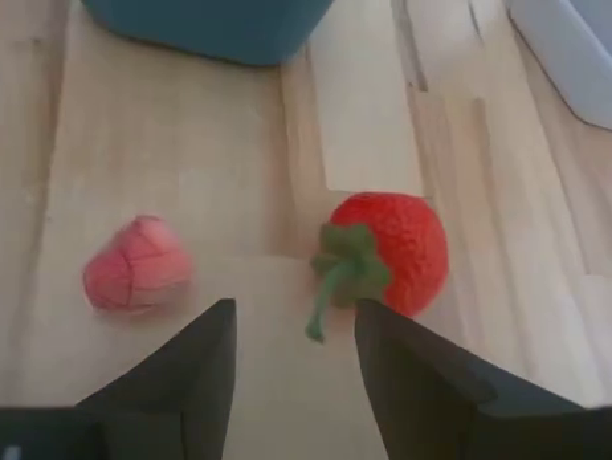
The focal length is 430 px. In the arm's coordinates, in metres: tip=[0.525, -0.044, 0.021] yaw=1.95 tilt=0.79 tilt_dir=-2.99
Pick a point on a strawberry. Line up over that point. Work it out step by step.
Strawberry: pixel (380, 260)
Spot straight below the gripper: (276, 332)
Gap right in the image ≈ 0.025 m
Gap up in the image ≈ 0.016 m
Image right, in the arm's axes = (cos(yaw), sin(yaw)) = (cos(1.95), sin(1.95)) = (-0.370, 0.929)
Image up, in the arm's axes = (-sin(yaw), cos(yaw)) = (-0.929, -0.370)
Move = gap right * image right + gap up * image up = 0.025 * (-0.370, 0.929) + 0.016 * (-0.929, -0.370) = (-0.024, 0.017) m
Goal = tip + move = (0.525, -0.044) + (-0.024, 0.017) = (0.501, -0.027) m
Length of the move = sqrt((-0.024)^2 + 0.017^2) = 0.029 m
Already lined up (within 0.02 m)? 0.029 >= 0.02, so no
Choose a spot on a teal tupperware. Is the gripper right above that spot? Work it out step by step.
Teal tupperware: pixel (252, 31)
Spot straight below the gripper: (276, 332)
Gap right in the image ≈ -0.014 m
Gap up in the image ≈ 0.091 m
Image right, in the arm's axes = (cos(yaw), sin(yaw)) = (cos(1.95), sin(1.95)) = (-0.370, 0.929)
Image up, in the arm's axes = (-sin(yaw), cos(yaw)) = (-0.929, -0.370)
Move = gap right * image right + gap up * image up = -0.014 * (-0.370, 0.929) + 0.091 * (-0.929, -0.370) = (-0.079, -0.047) m
Goal = tip + move = (0.525, -0.044) + (-0.079, -0.047) = (0.446, -0.091) m
Length of the move = sqrt((-0.079)^2 + (-0.047)^2) = 0.092 m
Lined up (within 0.02 m)? 0.092 >= 0.02, so no
